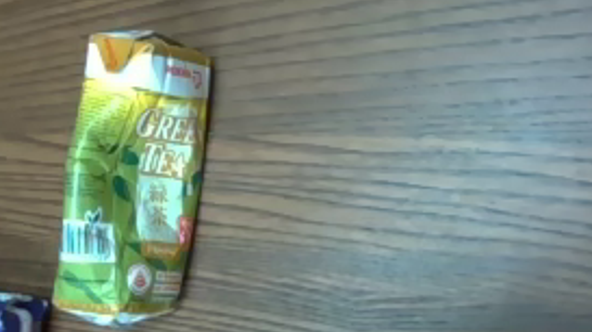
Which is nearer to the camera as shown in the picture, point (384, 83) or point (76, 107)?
point (384, 83)

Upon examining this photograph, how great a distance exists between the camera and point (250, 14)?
36.7 centimetres

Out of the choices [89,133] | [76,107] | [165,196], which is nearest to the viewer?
[89,133]

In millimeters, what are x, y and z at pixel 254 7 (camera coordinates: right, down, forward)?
(-22, -82, 366)

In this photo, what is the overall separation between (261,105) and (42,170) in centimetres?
13.6

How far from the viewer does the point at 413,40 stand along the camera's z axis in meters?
0.34

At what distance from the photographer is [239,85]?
0.36 metres

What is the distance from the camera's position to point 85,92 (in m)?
0.32

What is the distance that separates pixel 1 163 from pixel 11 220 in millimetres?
35

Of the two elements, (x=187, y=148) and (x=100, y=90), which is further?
(x=187, y=148)

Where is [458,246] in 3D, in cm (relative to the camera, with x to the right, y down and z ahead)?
(7.2, 3.6, 32.8)

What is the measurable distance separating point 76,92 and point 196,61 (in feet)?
0.28

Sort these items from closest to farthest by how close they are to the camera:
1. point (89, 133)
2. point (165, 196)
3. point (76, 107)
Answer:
point (89, 133) < point (165, 196) < point (76, 107)

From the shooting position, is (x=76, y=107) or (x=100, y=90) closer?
(x=100, y=90)

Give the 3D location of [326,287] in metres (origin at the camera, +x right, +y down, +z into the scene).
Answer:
(0.014, 0.059, 0.342)

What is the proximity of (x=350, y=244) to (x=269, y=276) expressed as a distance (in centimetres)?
4.3

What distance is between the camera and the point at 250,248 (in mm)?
354

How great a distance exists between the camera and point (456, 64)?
337 mm

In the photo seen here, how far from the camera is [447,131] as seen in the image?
0.34 metres

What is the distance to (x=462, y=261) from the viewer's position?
327 millimetres

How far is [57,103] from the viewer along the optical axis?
39.3cm

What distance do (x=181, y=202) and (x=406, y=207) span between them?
10.9cm

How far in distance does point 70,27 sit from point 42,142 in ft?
0.22
